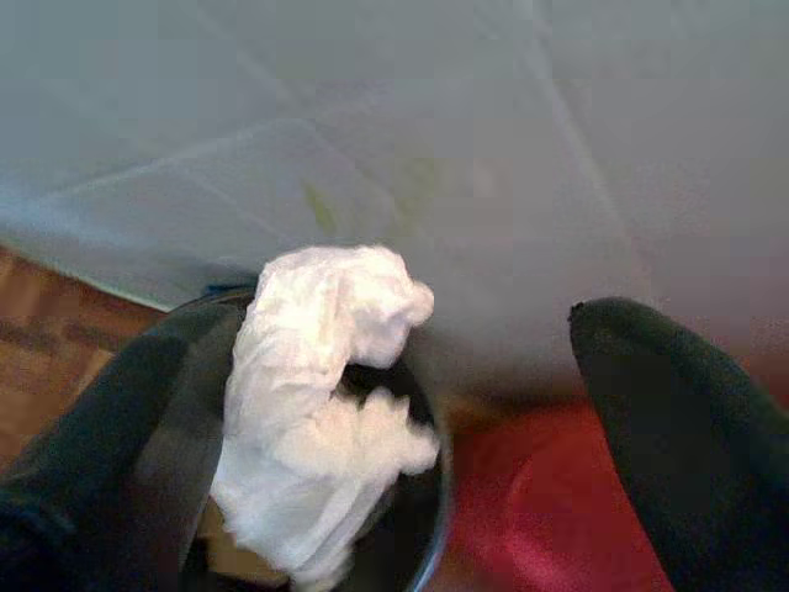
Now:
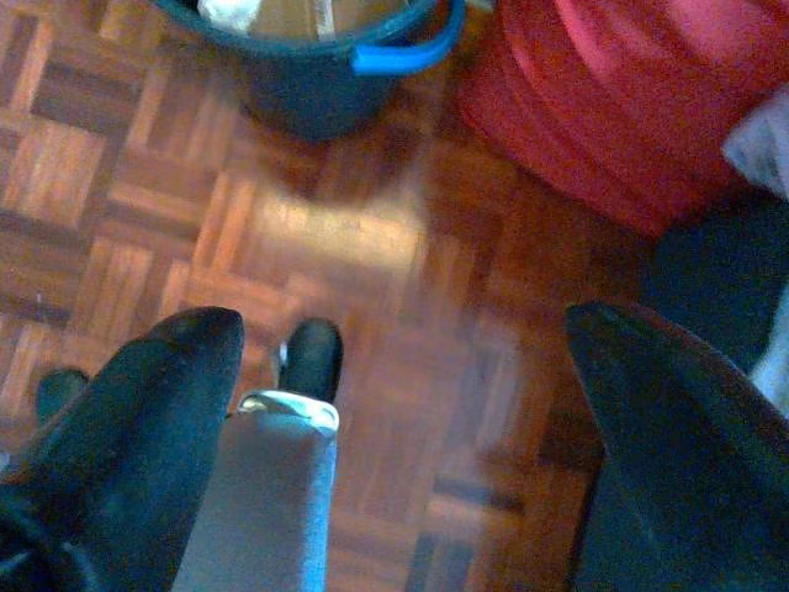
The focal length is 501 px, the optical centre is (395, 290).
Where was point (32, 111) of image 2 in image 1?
out of view
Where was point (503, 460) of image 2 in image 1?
out of view
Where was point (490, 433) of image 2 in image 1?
out of view
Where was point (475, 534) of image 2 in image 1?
out of view
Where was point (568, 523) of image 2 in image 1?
out of view
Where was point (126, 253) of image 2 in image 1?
out of view
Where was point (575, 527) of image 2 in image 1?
out of view
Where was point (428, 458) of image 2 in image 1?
out of view
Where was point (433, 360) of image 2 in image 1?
out of view
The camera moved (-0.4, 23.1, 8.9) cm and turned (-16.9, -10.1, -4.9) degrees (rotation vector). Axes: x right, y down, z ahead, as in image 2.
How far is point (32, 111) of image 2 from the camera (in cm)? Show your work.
Match in image 1: out of view, so can't triangulate
Estimated depth: about 61.9 cm
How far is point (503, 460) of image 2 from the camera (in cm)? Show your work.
Match in image 1: out of view, so can't triangulate
Estimated depth: about 65.1 cm
